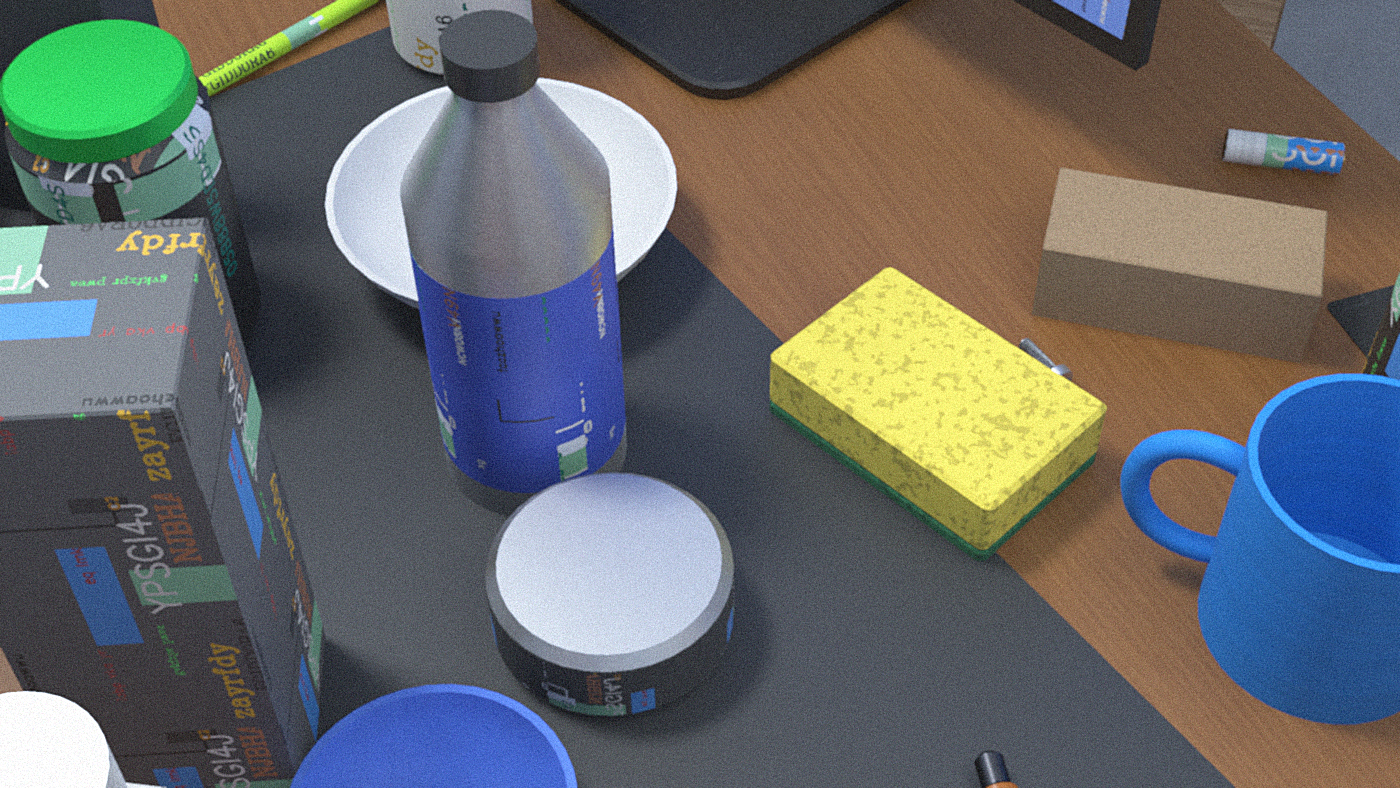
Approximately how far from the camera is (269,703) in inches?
21.63

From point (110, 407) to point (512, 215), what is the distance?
165mm

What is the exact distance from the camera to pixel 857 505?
2.246 ft

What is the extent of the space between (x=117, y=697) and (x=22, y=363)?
12.6 cm

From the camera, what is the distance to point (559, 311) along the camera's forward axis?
60.8 centimetres

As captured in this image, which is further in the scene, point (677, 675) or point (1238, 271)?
point (1238, 271)

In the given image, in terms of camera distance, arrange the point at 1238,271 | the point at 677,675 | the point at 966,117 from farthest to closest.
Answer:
the point at 966,117 → the point at 1238,271 → the point at 677,675

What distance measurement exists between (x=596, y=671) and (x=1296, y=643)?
22.8 cm

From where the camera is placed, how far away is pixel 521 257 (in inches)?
23.00

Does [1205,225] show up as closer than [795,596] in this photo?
No

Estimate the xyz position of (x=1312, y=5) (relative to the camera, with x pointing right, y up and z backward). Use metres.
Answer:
(0.769, 0.488, -2.300)

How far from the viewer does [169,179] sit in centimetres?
66.3

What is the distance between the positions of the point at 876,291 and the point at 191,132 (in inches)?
10.40

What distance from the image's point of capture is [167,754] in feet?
1.858

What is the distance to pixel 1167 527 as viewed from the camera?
0.643 m

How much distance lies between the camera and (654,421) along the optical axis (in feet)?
2.342

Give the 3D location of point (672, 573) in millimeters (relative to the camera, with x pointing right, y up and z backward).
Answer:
(-9, -61, -621)
